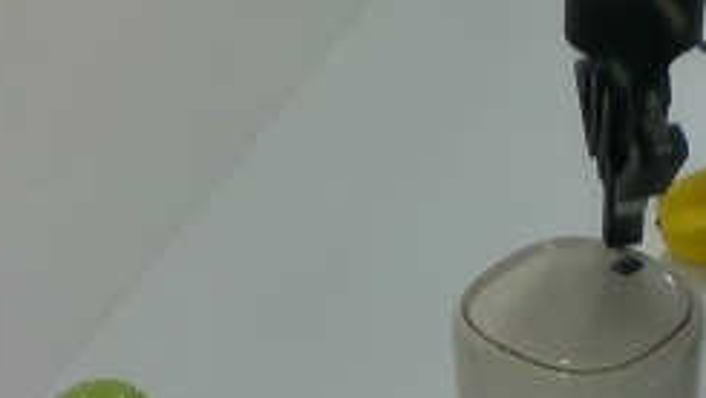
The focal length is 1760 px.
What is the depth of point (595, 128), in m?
0.980
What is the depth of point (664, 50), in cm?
91.1
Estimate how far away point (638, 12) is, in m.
0.898
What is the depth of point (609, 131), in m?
0.954
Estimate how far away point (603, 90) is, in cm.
94.4
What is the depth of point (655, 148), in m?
0.916
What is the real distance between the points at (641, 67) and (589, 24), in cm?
3.5
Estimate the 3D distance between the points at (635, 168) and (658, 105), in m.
0.035
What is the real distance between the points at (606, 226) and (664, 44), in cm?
13.2
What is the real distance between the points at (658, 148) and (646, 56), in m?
0.048
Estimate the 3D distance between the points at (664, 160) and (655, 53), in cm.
5.6
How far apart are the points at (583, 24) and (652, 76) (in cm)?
4.5
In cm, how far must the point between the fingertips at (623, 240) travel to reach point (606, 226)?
1.7
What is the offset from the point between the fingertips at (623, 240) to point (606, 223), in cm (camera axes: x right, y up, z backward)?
-1.1, 0.9, 1.1
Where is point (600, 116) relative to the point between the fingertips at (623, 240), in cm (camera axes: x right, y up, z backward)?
-1.8, 6.7, 4.1
